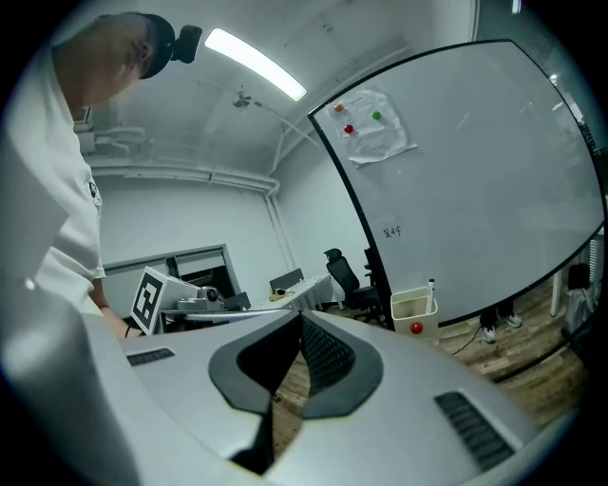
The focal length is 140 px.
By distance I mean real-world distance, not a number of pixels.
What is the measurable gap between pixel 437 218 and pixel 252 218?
266.1cm

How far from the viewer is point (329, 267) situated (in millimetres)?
1797

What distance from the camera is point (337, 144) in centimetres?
43.8

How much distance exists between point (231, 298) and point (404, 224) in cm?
199.6

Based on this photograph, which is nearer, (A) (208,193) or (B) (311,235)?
(A) (208,193)

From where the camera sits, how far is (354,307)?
1.671 metres

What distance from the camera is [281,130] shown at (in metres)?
2.326

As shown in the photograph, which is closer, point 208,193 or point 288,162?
point 208,193

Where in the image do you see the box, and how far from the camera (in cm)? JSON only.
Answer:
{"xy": [413, 307], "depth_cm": 33.6}

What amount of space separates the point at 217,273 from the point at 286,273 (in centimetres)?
115.6

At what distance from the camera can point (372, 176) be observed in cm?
39.8

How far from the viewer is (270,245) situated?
2.701m

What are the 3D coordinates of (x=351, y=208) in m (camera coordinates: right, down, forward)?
(0.760, -0.554, 2.241)

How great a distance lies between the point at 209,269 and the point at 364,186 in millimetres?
2287

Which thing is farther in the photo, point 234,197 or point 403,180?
point 234,197

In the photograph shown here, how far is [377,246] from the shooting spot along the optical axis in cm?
42.0

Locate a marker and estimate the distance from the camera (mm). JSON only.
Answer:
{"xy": [430, 288], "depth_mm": 301}

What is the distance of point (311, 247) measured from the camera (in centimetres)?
275.4

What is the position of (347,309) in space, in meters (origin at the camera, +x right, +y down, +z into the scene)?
(0.747, 1.203, 2.368)
